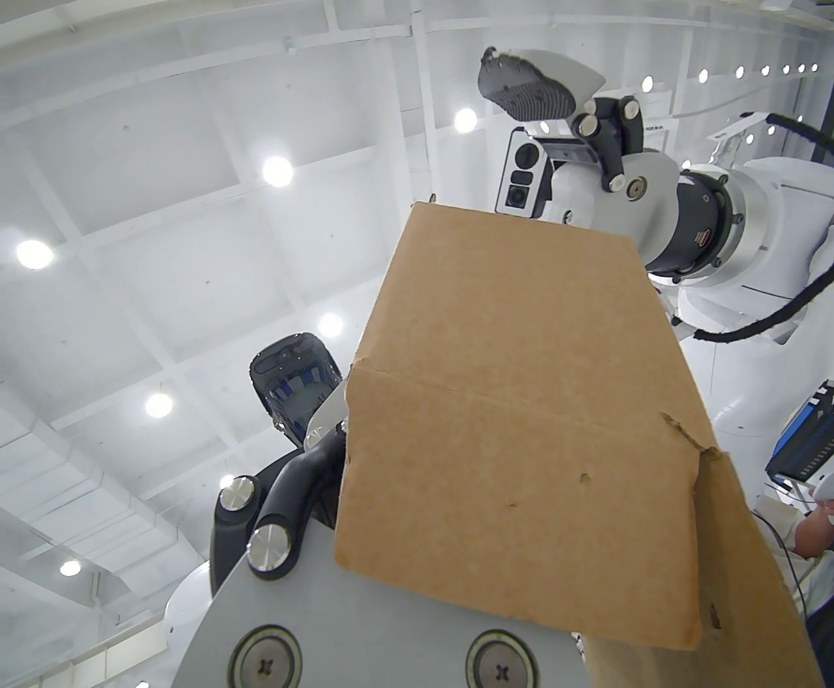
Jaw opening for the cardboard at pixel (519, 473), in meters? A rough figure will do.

0.07 meters

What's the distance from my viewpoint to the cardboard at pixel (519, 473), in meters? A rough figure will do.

0.06 meters

